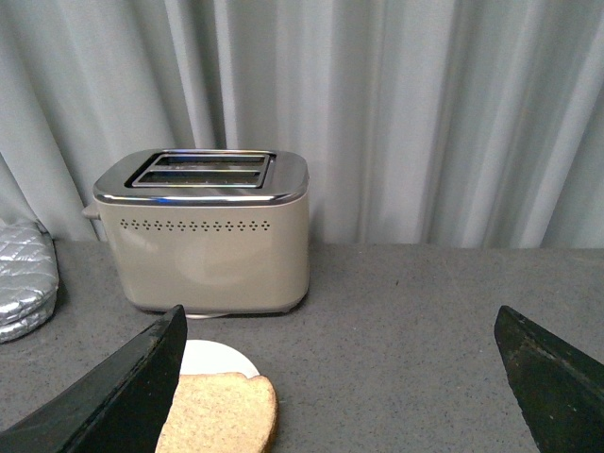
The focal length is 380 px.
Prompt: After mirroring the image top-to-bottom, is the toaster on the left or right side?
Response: Left

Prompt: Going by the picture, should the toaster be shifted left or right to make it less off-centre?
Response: Right

